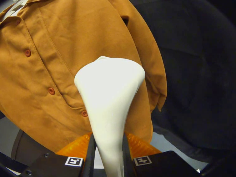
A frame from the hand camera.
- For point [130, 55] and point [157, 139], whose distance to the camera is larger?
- point [157, 139]
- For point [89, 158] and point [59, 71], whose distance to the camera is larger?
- point [59, 71]
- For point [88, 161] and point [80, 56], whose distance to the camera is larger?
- point [80, 56]
